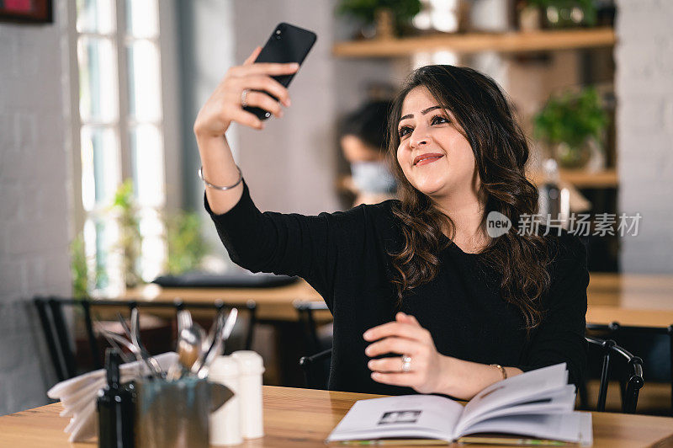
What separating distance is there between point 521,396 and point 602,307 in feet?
4.41

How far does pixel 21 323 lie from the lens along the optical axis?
240 cm

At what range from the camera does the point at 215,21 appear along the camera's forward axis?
12.6 ft

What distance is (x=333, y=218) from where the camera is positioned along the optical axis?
1688 mm

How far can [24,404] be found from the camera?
7.89ft

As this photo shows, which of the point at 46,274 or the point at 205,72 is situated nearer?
the point at 46,274

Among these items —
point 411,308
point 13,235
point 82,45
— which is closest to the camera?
point 411,308

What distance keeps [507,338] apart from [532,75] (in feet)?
12.6

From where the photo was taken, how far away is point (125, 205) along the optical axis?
3492 millimetres

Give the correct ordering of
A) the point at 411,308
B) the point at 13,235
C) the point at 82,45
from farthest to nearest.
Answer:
the point at 82,45 > the point at 13,235 > the point at 411,308

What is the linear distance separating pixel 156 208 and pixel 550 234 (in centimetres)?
245

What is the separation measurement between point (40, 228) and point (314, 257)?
117 cm

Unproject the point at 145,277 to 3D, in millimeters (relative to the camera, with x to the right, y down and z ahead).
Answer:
(-864, 241, 3758)

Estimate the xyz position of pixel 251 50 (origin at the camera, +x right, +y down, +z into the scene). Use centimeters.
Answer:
(-39, -80, 384)

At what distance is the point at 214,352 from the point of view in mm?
1073

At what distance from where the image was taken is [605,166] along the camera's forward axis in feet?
11.9

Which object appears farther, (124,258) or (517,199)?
(124,258)

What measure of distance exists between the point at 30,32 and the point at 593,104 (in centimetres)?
218

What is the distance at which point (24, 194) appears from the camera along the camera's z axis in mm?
2408

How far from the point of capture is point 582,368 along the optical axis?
4.91 ft

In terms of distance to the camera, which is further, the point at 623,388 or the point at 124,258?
the point at 124,258

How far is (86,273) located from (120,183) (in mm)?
520

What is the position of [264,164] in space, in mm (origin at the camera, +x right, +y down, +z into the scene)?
(-333, -275, 3852)
